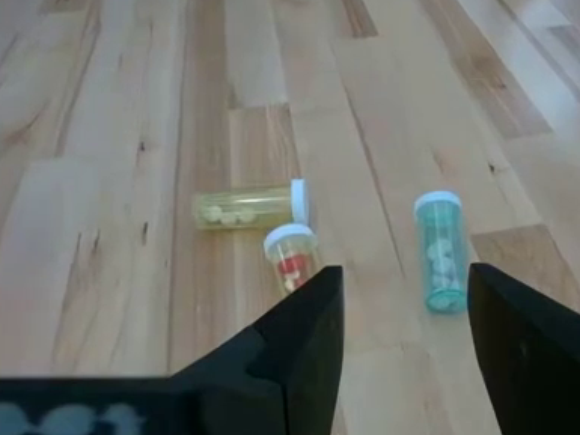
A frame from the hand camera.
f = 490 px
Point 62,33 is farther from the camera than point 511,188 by 0.18 metres.
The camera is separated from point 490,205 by 0.28 metres.
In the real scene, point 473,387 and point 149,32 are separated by 0.40 metres, point to point.
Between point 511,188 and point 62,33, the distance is 0.41 metres.
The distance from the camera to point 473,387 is 0.21 metres.
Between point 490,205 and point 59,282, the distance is 0.24 metres.
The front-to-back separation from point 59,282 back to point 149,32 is 0.17 metres.
